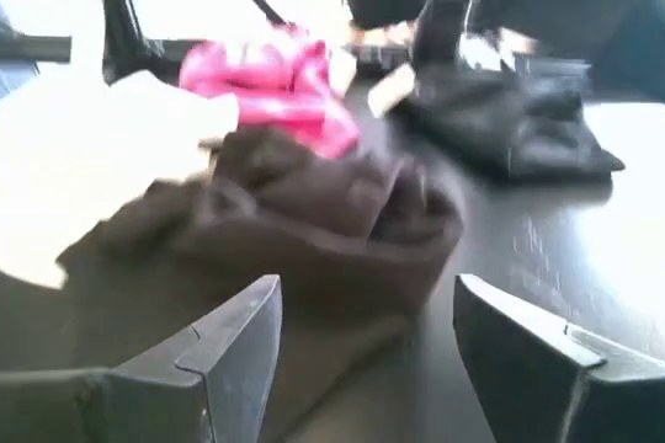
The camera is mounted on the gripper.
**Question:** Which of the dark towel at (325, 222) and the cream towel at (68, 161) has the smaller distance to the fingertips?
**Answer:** The dark towel

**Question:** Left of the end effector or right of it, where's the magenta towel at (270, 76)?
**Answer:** Left

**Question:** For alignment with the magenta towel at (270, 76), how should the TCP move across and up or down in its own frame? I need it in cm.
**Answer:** Left by 6.4 centimetres; up by 5.3 centimetres

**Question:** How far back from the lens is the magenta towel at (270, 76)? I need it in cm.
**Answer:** Roughly 35.5 centimetres

